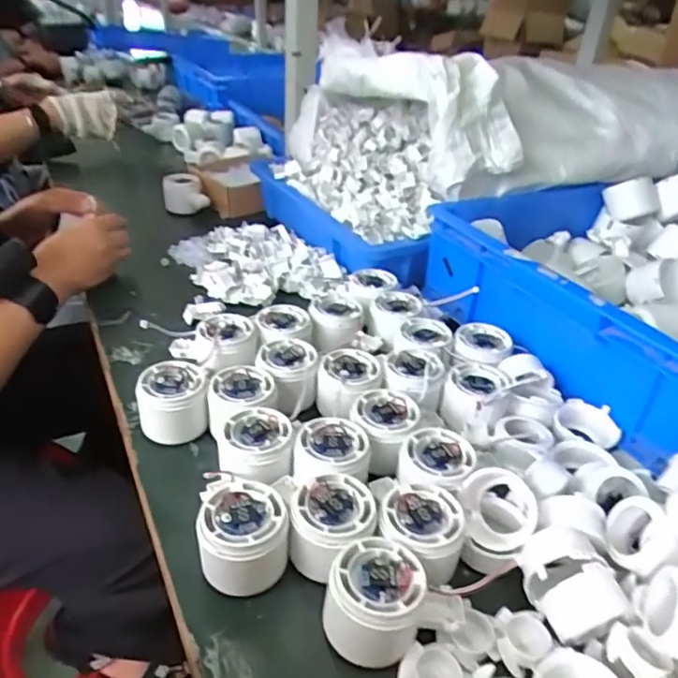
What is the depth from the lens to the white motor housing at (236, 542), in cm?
38.2
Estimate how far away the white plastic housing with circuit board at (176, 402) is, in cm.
49.0
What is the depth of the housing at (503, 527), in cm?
40.5
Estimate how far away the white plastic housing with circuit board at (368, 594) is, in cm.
34.8
